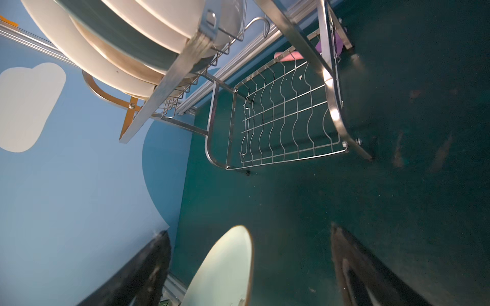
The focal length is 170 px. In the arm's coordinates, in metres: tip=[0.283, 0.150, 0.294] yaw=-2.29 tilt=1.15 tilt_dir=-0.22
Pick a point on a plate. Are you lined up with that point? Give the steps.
Plate: at (50, 16)
Where the gripper would land if lowered vertically: (375, 233)
Error right in the picture ~ -0.106 m
Error up in the picture ~ 0.161 m
Picture right, in the arm's axes = (cos(yaw), sin(yaw)) = (cos(-2.29), sin(-2.29)) = (-0.659, -0.752)
Picture up, in the arm's axes = (-sin(yaw), cos(yaw)) = (0.752, -0.659)
Move = error right * picture right + error up * picture up = -0.106 * (-0.659, -0.752) + 0.161 * (0.752, -0.659) = (0.191, -0.026) m
Target = tip + move = (0.283, 0.150) + (0.191, -0.026) = (0.474, 0.124) m
Length of the move = sqrt(0.191**2 + (-0.026)**2) = 0.193 m
Lined up (within 0.02 m)? 0.193 >= 0.02, so no
